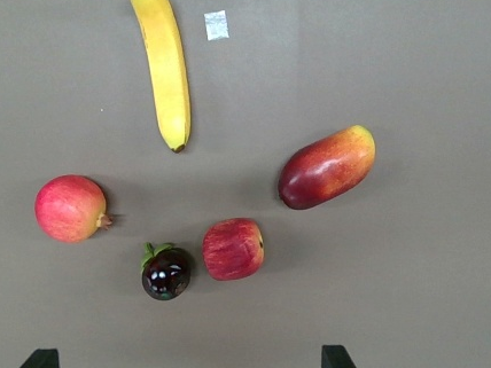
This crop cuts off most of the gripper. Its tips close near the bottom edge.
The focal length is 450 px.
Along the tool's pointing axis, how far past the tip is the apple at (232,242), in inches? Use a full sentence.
The axial distance from the jaws to the apple at (232,242) is 13.0 inches.
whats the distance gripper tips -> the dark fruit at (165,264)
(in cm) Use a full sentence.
The gap from the gripper tips to the dark fruit at (165,264) is around 35.9 centimetres.
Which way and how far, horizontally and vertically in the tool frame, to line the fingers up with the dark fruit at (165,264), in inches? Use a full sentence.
The in-plane displacement from the gripper axis to the dark fruit at (165,264) amounts to 2.2 inches to the left and 2.2 inches down.
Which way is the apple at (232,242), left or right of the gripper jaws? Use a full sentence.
Horizontally, the apple at (232,242) is offset from the gripper to the right.
